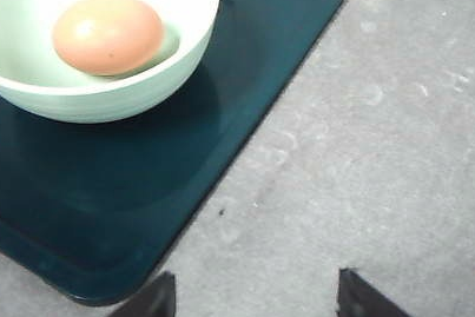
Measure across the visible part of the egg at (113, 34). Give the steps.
True size ~ 5.8 cm
Opposite edges: (52, 34), (163, 34)
Size in the image = 163 - 52 = 111 px
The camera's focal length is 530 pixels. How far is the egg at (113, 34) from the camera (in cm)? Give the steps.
Depth = focal length * true size / size in the image = 530 * 5.8 / 111 = 27.7 cm
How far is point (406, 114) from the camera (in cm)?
31.1
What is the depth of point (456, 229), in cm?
27.4
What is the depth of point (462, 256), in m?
0.266
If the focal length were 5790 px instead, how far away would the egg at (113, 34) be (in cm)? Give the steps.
Depth = focal length * true size / size in the image = 5790 * 5.8 / 111 = 302.5 cm
